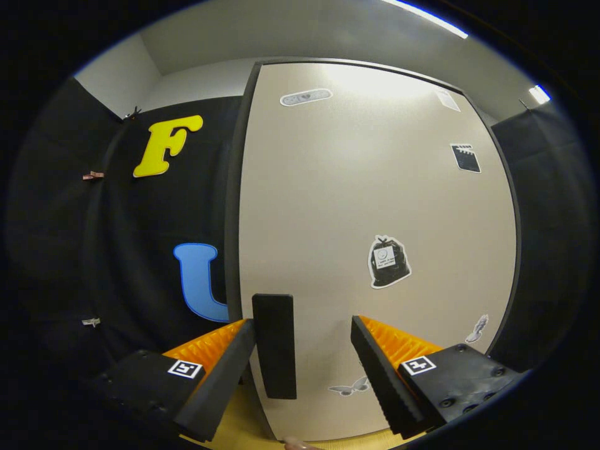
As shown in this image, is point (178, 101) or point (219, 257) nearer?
point (219, 257)

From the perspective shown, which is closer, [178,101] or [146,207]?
[146,207]

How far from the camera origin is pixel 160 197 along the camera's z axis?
56.9 centimetres

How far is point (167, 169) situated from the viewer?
23.06 inches

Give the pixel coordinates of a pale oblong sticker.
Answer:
(305, 97)

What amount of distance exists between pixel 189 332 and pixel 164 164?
2.183 ft

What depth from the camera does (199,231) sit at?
57.2 centimetres

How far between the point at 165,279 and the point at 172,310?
0.12 metres

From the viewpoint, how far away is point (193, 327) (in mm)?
513

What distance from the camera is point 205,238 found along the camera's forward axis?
0.57 metres

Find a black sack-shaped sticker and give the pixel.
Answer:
[389, 262]

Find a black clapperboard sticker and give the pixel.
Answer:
[465,158]

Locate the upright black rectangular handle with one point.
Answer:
(274, 355)

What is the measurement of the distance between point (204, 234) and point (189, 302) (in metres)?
0.26

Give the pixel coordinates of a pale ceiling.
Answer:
(304, 31)

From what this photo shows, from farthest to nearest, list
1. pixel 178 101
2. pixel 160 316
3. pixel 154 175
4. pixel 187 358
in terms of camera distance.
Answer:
pixel 178 101
pixel 154 175
pixel 160 316
pixel 187 358

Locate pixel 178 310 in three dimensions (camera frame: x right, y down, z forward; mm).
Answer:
(-391, 309, 516)

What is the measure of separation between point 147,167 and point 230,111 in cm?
39.9

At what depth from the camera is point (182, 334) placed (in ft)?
1.65

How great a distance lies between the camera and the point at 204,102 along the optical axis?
650 millimetres

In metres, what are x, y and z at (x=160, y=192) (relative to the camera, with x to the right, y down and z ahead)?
(-0.473, -0.133, 0.571)

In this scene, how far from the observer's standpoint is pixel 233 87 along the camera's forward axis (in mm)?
703
